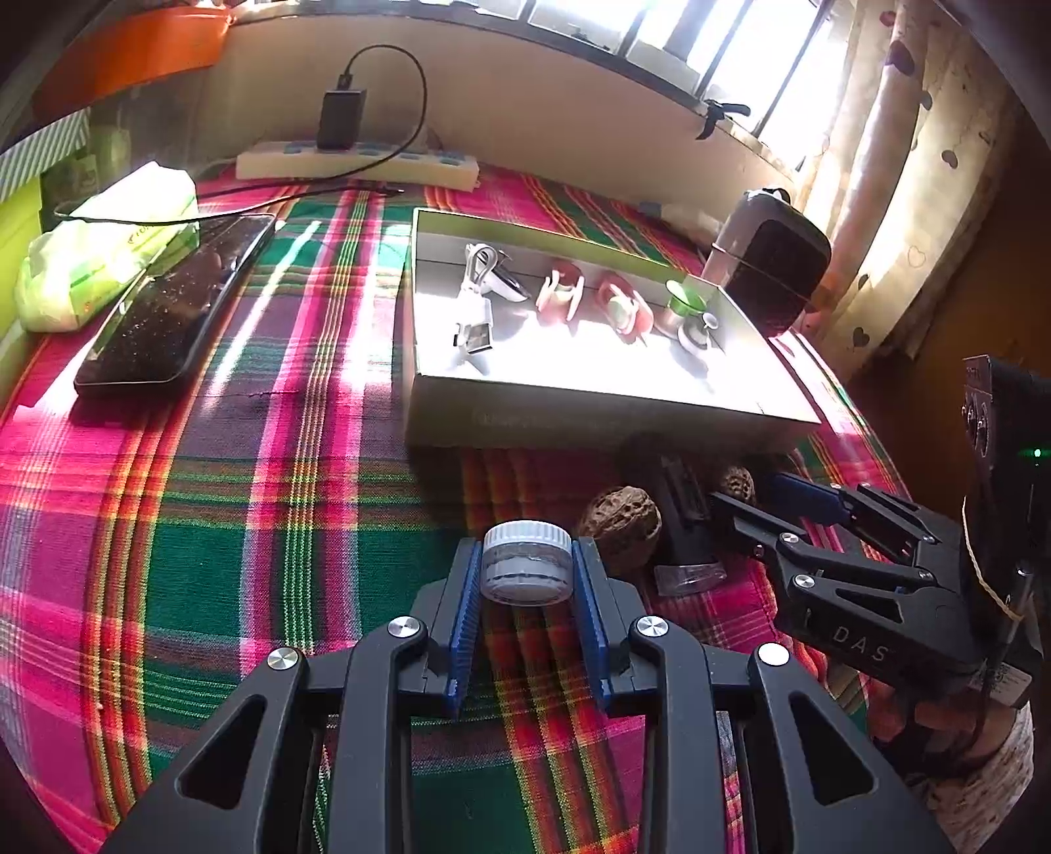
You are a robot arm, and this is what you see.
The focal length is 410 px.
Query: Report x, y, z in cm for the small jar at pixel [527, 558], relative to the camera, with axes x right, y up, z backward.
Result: [0.1, -3.1, -11.0]
